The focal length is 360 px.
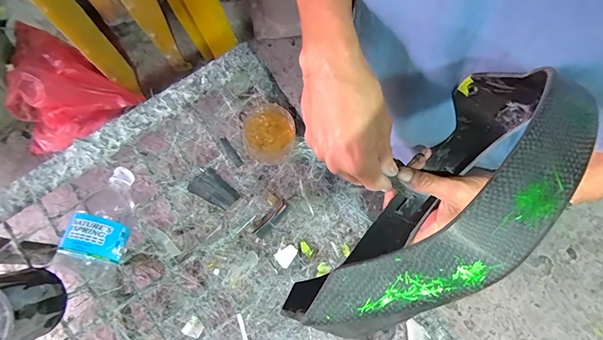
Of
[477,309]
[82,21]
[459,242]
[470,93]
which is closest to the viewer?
[459,242]

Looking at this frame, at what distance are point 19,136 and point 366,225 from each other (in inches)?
56.98

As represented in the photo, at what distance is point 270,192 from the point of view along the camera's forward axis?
0.571m

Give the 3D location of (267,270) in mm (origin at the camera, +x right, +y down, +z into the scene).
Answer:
(-52, 155, 558)

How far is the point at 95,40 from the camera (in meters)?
1.187

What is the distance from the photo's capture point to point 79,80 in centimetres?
117.2

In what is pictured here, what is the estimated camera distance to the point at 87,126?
1295 mm

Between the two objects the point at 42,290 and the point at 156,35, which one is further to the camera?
the point at 156,35

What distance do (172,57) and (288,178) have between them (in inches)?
40.57

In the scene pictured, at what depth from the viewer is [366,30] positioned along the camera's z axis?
32.0 cm

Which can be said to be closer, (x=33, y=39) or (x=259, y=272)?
(x=259, y=272)

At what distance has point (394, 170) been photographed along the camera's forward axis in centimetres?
34.7

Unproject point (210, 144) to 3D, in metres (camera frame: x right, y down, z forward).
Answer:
(-0.145, -0.040, 0.577)

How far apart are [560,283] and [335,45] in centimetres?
138.2

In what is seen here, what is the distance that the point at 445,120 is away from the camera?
0.342m

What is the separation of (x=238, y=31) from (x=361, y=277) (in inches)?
56.98

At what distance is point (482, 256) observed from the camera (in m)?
0.160

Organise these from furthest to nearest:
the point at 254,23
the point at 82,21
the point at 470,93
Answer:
the point at 254,23 → the point at 82,21 → the point at 470,93

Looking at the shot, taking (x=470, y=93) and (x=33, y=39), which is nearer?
(x=470, y=93)

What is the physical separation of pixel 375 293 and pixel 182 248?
45.2cm

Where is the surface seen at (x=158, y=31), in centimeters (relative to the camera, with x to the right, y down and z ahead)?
(-51.1, -49.2, 128.5)

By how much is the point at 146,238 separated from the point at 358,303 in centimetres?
46.0

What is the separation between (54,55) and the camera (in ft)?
3.744
